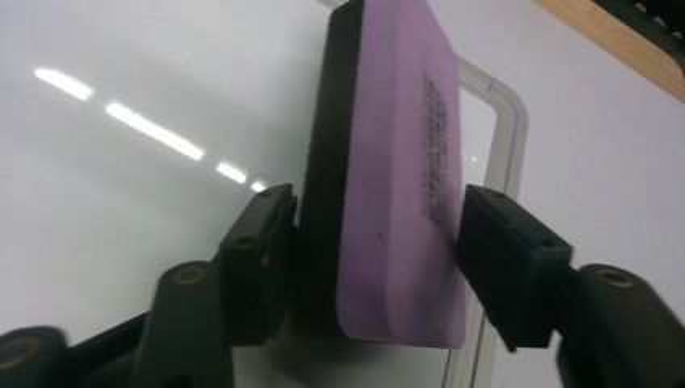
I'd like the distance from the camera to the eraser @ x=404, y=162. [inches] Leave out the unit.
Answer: 3.2
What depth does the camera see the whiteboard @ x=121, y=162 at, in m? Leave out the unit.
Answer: 0.111
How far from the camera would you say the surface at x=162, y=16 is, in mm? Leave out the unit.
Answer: 131
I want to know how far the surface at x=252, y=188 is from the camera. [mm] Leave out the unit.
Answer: 122
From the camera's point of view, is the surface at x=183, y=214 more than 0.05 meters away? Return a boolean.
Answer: true
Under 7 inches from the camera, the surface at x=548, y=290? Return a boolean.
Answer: true
